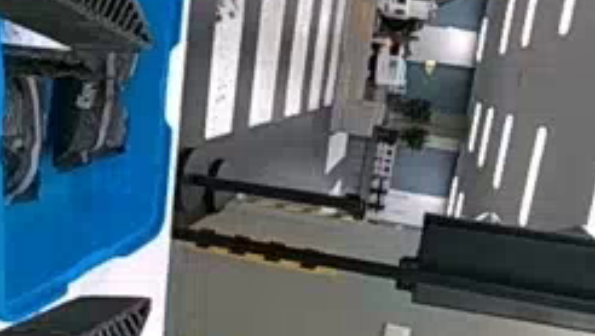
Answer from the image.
1. The point at (351, 54) — depth? Tell me briefly.
The camera is separated from the point at (351, 54) by 24.0ft.
2. Please compare the point at (165, 151) and the point at (305, 131) and say which is nearer to the camera. Answer in a sentence.
Looking at the point at (165, 151) and the point at (305, 131), the camera sits closer to the point at (165, 151).
3. How much more distant from the viewpoint is the point at (359, 163) than the point at (562, 85)? Answer in a sentence.
The additional distance from the camera to the point at (359, 163), beyond the point at (562, 85), is 16.4ft.
4. Is the point at (100, 141) or is the point at (572, 182) the farther one from the camera? Answer in a sentence.
Checking the point at (100, 141) against the point at (572, 182), the farther from the camera turns out to be the point at (572, 182).
5. The point at (562, 85) and the point at (100, 141): distance? Answer in a sentence.
The real-world distance between the point at (562, 85) and the point at (100, 141) is approximately 21.1ft.
